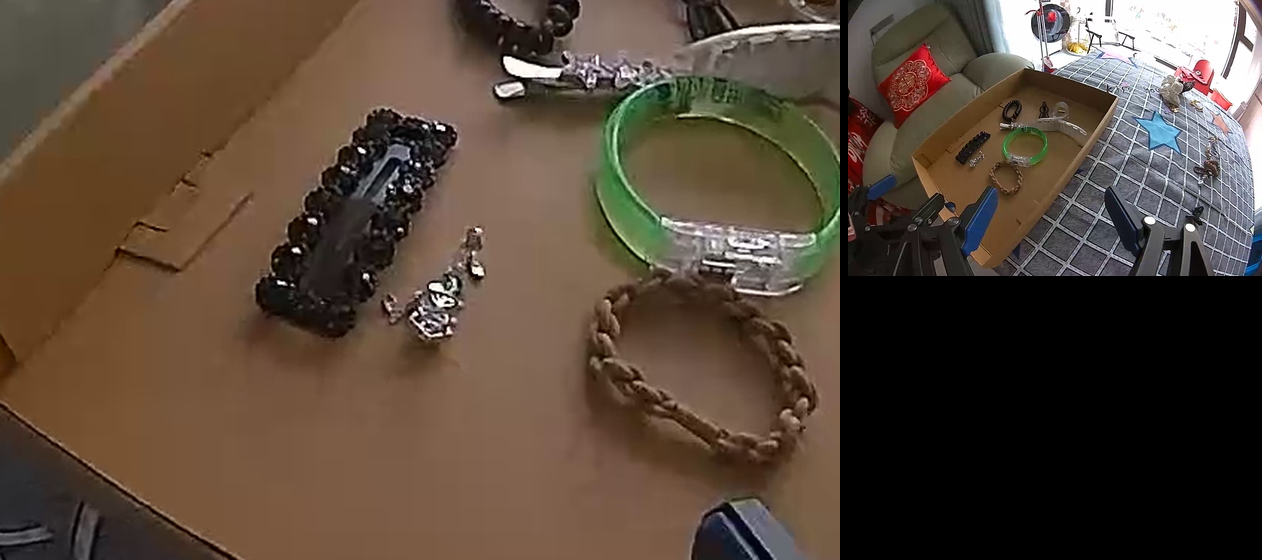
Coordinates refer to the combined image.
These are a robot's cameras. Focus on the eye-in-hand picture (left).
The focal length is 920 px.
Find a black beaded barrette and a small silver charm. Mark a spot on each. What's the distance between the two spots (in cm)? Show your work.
Black beaded barrette: pixel (358, 218), depth ~ 24.6 cm
Small silver charm: pixel (438, 298), depth ~ 23.0 cm
Gap in the image plane ~ 2.8 cm
Depth gap = 24.6 - 23.0 = 1.6 cm
Distance = sqrt(gap in the image plane**2 + depth gap**2) = sqrt(2.8**2 + 1.6**2) = 3.2 cm
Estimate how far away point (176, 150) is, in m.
0.257
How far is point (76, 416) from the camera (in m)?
0.220
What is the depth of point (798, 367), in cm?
20.4
